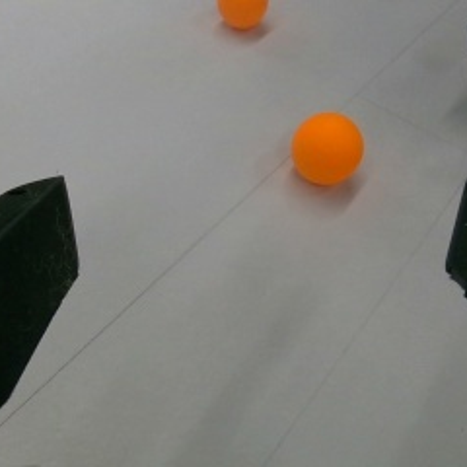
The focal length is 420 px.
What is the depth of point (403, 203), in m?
0.247
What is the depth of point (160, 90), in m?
0.296
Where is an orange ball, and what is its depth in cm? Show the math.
Pixel: (327, 141)
Opposite edges: (292, 148), (362, 148)
Span in pixels = 362 - 292 = 70 px
Real span: about 3.8 cm
Depth = focal length * real span / span in pixels = 420 * 3.8 / 70 = 22.8 cm
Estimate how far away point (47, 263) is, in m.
0.084
